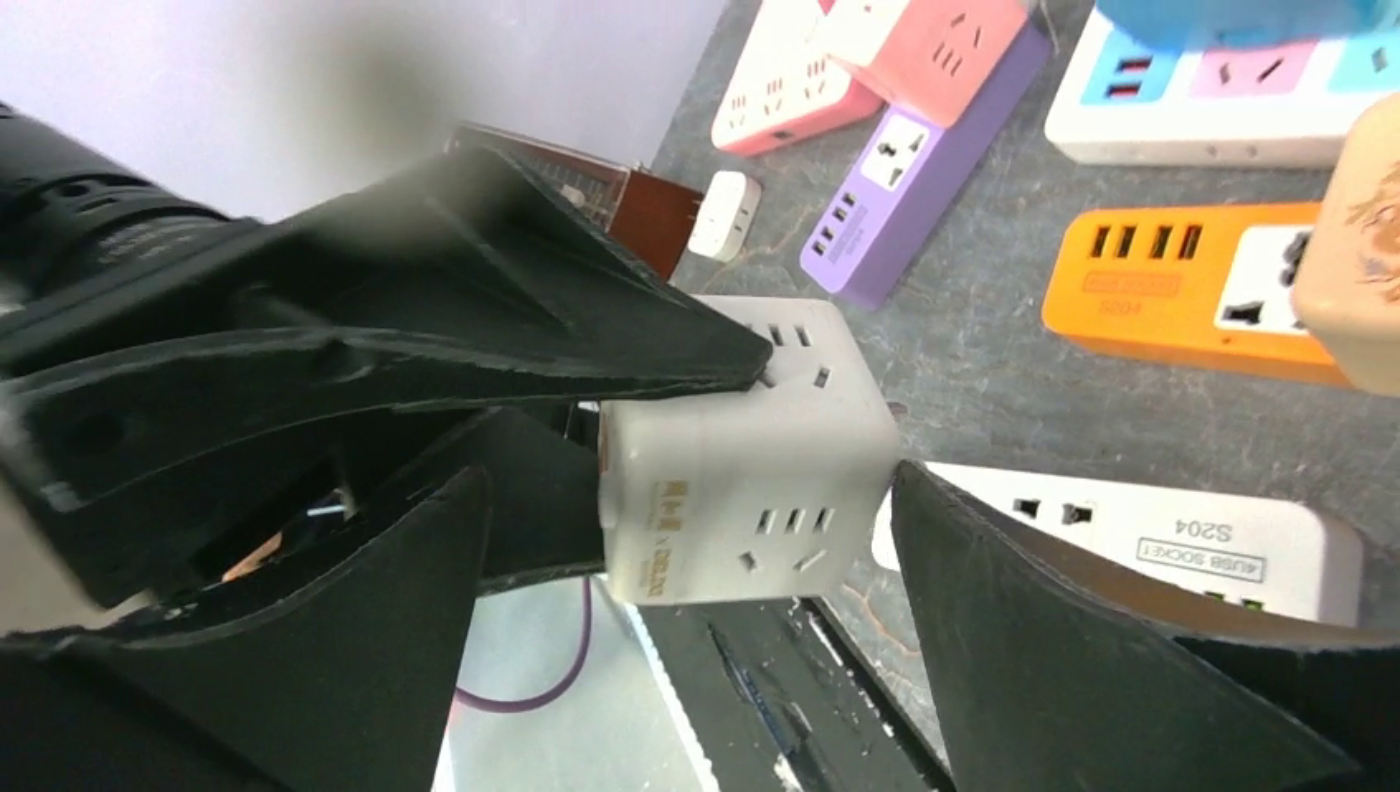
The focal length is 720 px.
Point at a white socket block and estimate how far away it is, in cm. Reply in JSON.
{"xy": [732, 197], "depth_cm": 52.5}
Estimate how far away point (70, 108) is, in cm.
56.3
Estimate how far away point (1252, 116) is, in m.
0.23
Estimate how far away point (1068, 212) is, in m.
0.31
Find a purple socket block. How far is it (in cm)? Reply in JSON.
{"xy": [862, 248], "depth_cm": 37.5}
